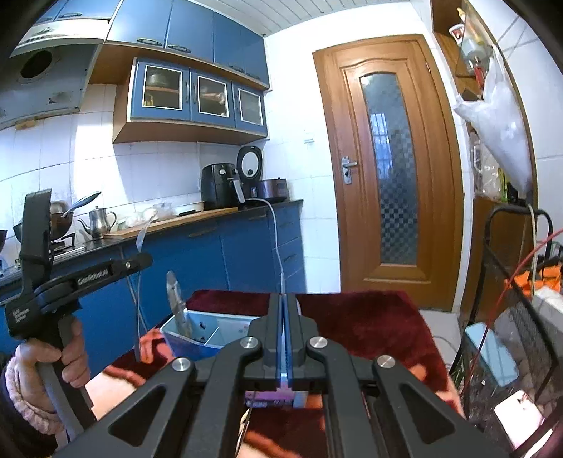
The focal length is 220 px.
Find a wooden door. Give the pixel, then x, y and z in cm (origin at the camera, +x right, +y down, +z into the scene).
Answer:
(391, 173), at (67.8, -35.1, 121.5)

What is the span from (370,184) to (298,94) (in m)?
0.86

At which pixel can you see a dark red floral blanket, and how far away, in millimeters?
(369, 328), 354 millimeters

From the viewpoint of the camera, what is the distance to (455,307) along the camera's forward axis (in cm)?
107.5

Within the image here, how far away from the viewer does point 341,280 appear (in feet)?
5.03

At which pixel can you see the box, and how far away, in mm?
(197, 329), 291 mm

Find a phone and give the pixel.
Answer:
(517, 417)

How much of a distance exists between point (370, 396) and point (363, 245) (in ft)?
4.72

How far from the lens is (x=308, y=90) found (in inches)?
54.32

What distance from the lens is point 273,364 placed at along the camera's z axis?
6.8cm

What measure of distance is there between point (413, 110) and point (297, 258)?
1311 mm

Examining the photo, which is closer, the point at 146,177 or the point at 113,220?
the point at 113,220

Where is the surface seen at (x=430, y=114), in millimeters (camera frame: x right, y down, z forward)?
(904, -722, 977)

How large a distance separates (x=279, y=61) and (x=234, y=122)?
0.75m

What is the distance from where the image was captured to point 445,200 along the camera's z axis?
105.0 cm

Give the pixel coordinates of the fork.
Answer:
(136, 294)

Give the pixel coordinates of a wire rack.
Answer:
(512, 317)

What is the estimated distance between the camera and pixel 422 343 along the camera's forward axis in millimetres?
270

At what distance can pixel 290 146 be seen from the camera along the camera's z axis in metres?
1.56

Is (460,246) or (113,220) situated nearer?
(113,220)

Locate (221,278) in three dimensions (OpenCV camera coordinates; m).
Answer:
(-0.287, 0.230, 0.997)

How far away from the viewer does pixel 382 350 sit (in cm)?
28.7

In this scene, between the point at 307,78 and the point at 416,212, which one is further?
the point at 307,78
